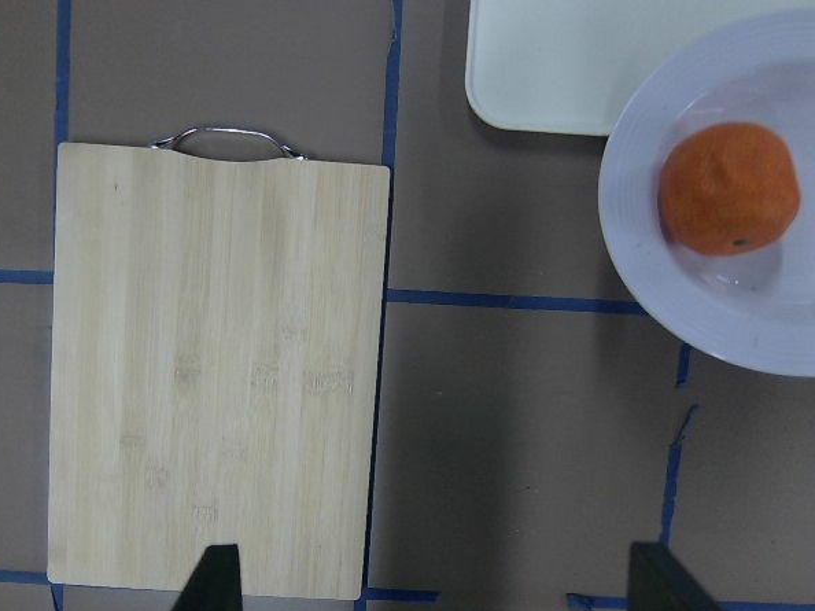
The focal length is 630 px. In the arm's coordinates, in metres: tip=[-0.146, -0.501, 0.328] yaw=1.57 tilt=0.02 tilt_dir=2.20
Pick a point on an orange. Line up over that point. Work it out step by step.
Orange: pixel (727, 181)
Going straight down, the gripper lands at: (388, 367)
Gap right in the picture ≈ 0.193 m
Gap up in the picture ≈ 0.122 m
Picture right, in the arm's axes = (cos(yaw), sin(yaw)) = (cos(1.57), sin(1.57)) = (0.001, 1.000)
Picture up, in the arm's axes = (-sin(yaw), cos(yaw)) = (-1.000, 0.001)
Move = gap right · picture right + gap up · picture up = 0.193 · (0.001, 1.000) + 0.122 · (-1.000, 0.001) = (-0.122, 0.193) m
Goal = tip + move = (-0.146, -0.501) + (-0.122, 0.193) = (-0.268, -0.308) m
Length of the move = √((-0.122)² + 0.193²) = 0.228 m
Lined up before moving (within 0.02 m)? 0.228 ≥ 0.02, so no
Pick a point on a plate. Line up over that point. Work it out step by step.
Plate: pixel (742, 308)
Going straight down, the gripper lands at: (388, 367)
Gap right in the picture ≈ 0.227 m
Gap up in the picture ≈ 0.047 m
Picture right, in the arm's axes = (cos(yaw), sin(yaw)) = (cos(1.57), sin(1.57)) = (0.001, 1.000)
Picture up, in the arm's axes = (-sin(yaw), cos(yaw)) = (-1.000, 0.001)
Move = gap right · picture right + gap up · picture up = 0.227 · (0.001, 1.000) + 0.047 · (-1.000, 0.001) = (-0.047, 0.227) m
Goal = tip + move = (-0.146, -0.501) + (-0.047, 0.227) = (-0.193, -0.274) m
Length of the move = √((-0.047)² + 0.227²) = 0.232 m
Lined up before moving (within 0.02 m)? 0.232 ≥ 0.02, so no
